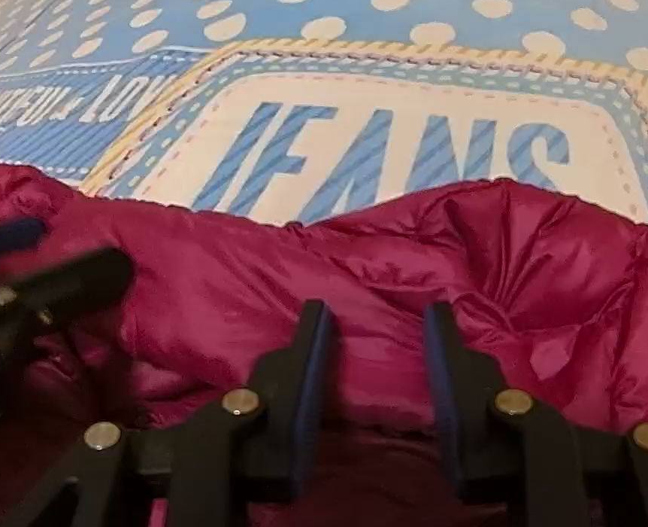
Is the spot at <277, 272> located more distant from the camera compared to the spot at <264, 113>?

no

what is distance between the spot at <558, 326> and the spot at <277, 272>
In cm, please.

about 8.5 cm

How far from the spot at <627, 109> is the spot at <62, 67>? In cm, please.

about 42.9 cm

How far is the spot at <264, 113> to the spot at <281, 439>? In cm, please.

about 19.9 cm

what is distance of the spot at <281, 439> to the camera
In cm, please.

about 7.7 cm

